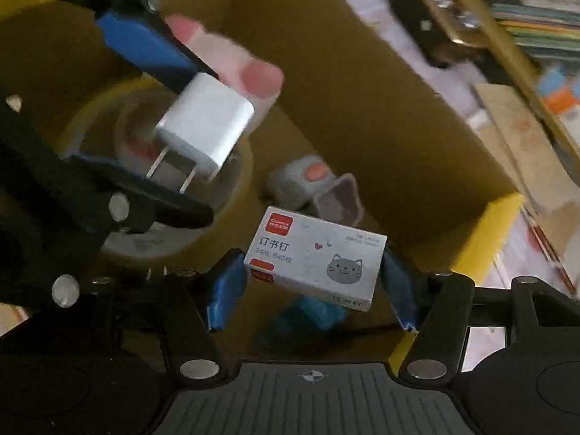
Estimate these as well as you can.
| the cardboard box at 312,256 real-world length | 48 millimeters. |
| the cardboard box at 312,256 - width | 29 millimeters. |
